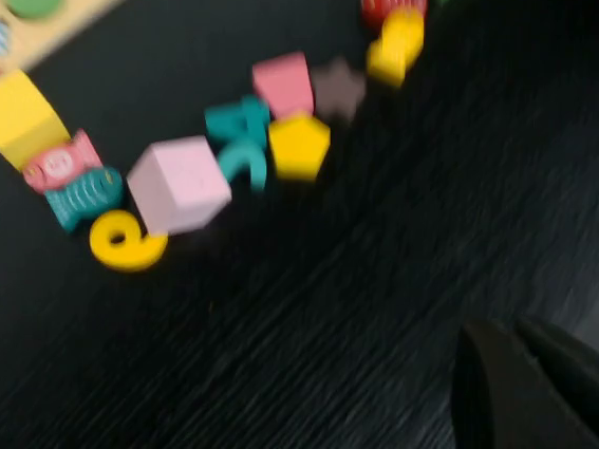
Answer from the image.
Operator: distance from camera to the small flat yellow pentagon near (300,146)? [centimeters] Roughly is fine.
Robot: about 36 cm
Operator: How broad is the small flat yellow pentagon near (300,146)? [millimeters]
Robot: about 33 mm
